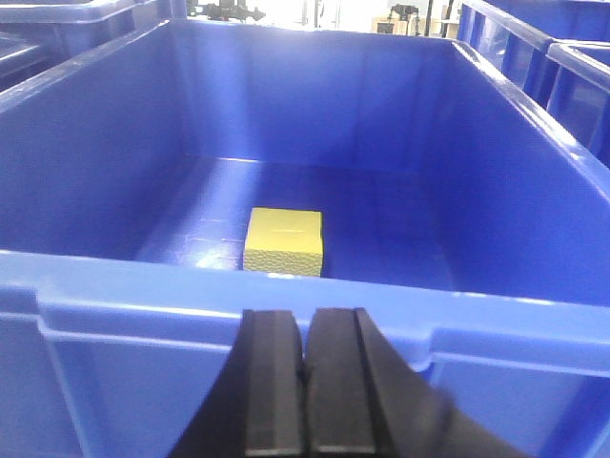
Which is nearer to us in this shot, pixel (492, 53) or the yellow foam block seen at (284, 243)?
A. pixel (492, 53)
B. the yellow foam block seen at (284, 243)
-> B
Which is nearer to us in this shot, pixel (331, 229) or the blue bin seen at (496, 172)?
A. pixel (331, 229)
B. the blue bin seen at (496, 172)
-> B
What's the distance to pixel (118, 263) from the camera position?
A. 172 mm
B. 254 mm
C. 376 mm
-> A
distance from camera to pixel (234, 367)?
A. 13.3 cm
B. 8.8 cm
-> B
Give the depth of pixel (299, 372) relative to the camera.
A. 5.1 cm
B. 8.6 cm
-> B
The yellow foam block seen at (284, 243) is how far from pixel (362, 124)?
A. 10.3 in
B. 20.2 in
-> A
